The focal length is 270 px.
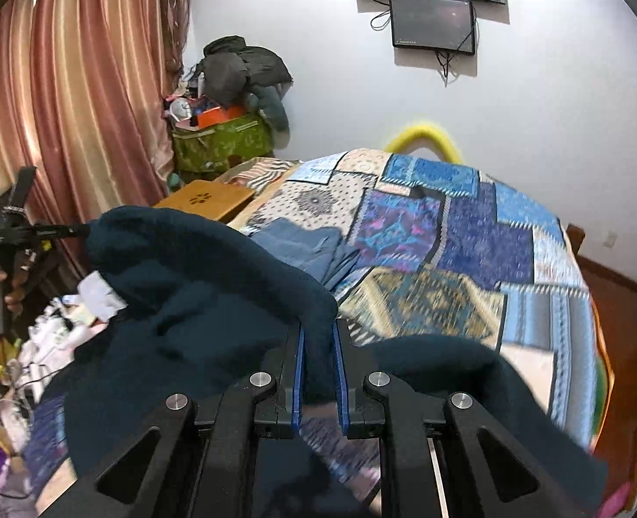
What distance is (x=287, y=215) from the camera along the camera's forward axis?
62.3 centimetres

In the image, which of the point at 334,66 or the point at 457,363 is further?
the point at 334,66

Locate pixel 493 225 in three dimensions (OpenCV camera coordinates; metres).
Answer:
(0.369, -0.071, 0.480)

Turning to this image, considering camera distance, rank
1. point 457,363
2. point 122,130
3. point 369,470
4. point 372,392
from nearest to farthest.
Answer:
point 372,392 < point 457,363 < point 369,470 < point 122,130

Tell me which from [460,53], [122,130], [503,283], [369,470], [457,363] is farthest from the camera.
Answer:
[122,130]

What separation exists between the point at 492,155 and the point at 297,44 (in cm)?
126.3

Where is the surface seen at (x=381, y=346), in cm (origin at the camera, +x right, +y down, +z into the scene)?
(3.4, 4.7, 13.7)

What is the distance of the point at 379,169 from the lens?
2.223 ft

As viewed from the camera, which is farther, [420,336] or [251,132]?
[251,132]

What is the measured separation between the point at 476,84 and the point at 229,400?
1.454m

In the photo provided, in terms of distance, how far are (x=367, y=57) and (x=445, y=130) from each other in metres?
0.561

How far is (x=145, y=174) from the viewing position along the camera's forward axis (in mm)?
1432

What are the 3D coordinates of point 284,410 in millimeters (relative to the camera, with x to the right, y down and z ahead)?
(-9, 42, 66)

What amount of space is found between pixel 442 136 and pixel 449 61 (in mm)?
416

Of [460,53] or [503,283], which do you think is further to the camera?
[460,53]

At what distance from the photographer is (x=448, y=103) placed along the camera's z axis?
1.063 meters

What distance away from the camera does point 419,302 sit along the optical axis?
1.174 feet

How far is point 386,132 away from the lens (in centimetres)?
134.5

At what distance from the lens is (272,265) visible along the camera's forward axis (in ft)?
0.464

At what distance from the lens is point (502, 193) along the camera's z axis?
0.549m

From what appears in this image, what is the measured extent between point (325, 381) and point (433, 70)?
4.691 ft

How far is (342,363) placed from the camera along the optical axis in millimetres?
87

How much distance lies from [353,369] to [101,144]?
1834 millimetres
